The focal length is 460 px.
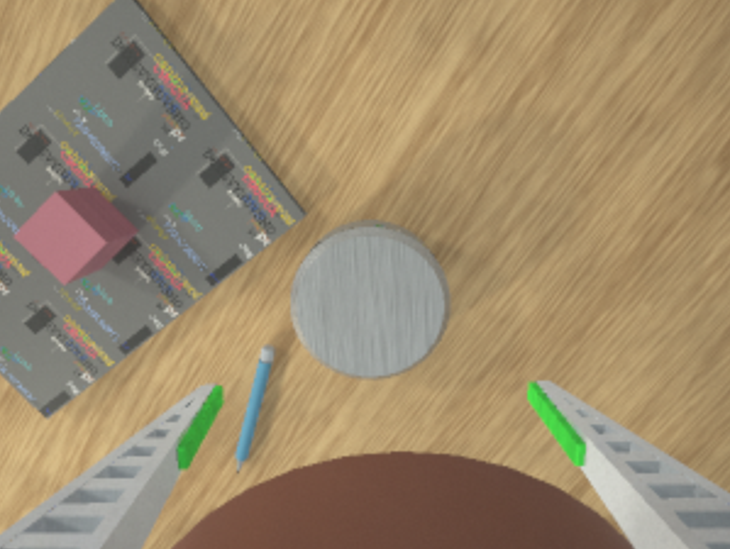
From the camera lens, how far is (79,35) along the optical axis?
0.233 metres

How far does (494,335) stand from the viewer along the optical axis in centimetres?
28.1

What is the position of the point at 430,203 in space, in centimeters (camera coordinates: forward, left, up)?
(26.2, -3.7, 4.0)

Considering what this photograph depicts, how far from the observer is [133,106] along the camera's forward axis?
24.0cm

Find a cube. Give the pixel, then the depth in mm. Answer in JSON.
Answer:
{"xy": [76, 233], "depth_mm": 224}

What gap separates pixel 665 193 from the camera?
260 millimetres

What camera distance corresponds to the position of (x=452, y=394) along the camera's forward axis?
29.1cm

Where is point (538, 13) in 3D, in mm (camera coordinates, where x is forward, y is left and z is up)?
(237, -89, 133)

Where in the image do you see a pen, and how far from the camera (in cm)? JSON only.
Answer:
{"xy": [255, 403], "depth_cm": 28.5}

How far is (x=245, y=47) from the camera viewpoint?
242 mm

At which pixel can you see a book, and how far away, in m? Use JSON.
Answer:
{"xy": [120, 147], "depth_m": 0.246}

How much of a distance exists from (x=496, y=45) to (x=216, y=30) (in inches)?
5.81

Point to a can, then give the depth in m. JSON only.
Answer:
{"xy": [369, 301], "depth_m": 0.240}

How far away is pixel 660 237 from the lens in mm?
266

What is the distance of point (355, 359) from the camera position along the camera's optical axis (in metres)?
0.248
